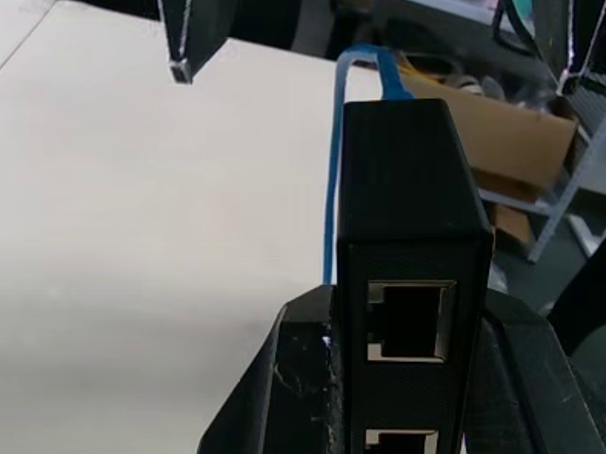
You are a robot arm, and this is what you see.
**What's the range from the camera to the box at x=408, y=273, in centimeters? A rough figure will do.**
About 8 centimeters

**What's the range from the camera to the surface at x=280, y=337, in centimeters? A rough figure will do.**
About 7 centimeters

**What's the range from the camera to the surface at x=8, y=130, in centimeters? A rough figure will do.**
About 43 centimeters

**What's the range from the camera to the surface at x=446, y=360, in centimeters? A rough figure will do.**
About 8 centimeters

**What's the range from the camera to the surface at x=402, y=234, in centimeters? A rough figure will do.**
About 8 centimeters

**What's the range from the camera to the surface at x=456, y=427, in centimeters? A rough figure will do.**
About 9 centimeters

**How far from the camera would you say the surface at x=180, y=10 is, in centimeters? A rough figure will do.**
About 12 centimeters

